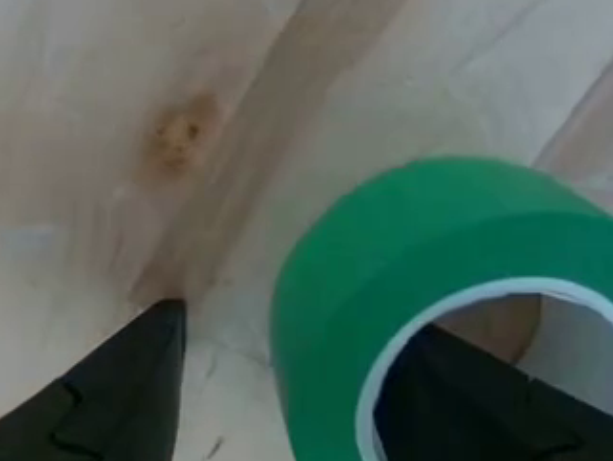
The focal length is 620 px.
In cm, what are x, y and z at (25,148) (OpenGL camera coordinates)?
(-4.1, 1.2, -8.5)

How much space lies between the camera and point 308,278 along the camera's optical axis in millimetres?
93

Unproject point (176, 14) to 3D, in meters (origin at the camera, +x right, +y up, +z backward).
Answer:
(-0.018, 0.029, -0.082)

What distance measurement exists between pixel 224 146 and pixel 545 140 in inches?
1.93

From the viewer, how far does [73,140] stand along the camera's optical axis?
0.281ft

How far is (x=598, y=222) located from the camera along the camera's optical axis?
3.43 inches

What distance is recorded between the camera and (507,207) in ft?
0.280

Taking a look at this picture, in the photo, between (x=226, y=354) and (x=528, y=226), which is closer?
(x=528, y=226)

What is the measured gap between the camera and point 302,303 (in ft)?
0.300

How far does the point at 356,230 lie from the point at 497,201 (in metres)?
0.019

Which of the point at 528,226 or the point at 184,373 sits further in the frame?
the point at 184,373

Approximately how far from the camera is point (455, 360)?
8.5cm

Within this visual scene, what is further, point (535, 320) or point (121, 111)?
point (535, 320)

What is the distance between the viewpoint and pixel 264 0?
0.083 meters

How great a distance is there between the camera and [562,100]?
0.098 m

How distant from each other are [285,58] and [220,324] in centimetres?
4.5

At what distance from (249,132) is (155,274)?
27 mm

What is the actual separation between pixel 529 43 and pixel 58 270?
7.8 cm

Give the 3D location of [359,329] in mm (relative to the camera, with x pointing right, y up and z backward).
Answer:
(7, -13, -86)

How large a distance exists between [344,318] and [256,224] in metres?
0.022

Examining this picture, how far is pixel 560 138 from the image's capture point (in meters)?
0.100
